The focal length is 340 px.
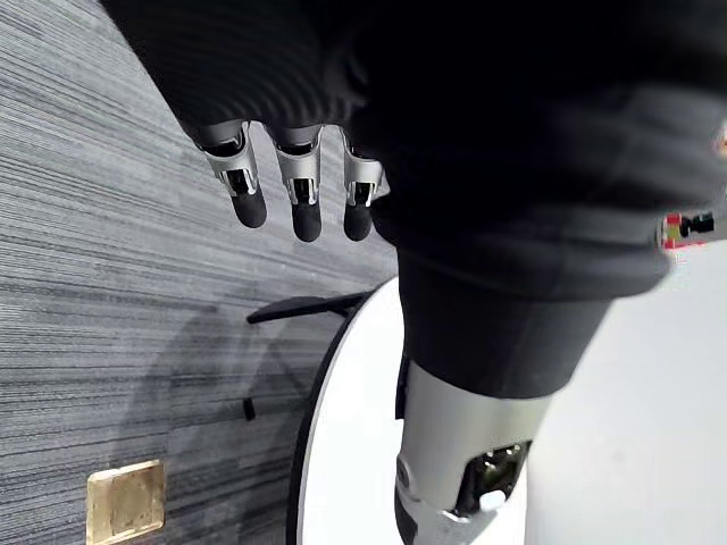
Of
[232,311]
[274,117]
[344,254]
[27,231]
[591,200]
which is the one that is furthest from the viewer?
[344,254]

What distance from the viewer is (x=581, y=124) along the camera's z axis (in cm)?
4.6

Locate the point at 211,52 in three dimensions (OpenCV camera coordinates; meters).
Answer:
(-0.031, -0.045, 0.067)

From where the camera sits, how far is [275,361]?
0.739 m

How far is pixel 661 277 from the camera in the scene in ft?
0.194

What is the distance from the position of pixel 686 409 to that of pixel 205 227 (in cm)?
107.0

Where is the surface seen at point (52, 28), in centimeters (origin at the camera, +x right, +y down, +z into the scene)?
(-50.8, -40.4, 52.8)

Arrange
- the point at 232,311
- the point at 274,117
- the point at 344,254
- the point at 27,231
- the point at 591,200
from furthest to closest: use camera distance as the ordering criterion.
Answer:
the point at 344,254
the point at 232,311
the point at 27,231
the point at 274,117
the point at 591,200

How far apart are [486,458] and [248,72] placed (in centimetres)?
9.9

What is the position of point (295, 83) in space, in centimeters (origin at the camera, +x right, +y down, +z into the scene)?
(-1.6, -4.1, 7.1)

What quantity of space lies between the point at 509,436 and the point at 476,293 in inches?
1.45

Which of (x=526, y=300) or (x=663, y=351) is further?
(x=663, y=351)

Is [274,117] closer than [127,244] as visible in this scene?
Yes

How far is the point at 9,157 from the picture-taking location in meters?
0.473

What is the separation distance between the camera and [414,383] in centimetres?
8.4

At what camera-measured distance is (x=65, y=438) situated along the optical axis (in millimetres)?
478

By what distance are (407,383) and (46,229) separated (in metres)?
0.640

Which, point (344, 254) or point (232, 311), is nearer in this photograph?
point (232, 311)

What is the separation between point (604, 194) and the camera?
5.0 cm

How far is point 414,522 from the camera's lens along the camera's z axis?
9.5 centimetres

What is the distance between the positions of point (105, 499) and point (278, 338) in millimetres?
370

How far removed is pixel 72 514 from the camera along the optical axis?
469 mm

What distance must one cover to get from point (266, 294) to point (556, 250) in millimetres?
740
